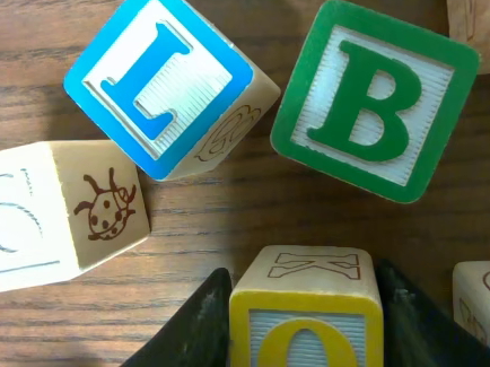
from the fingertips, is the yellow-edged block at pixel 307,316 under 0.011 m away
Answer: No.
